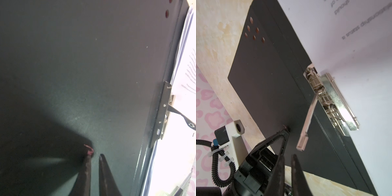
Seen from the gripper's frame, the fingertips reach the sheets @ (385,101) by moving 0.09 m right, 0.04 m up and 0.02 m forward.
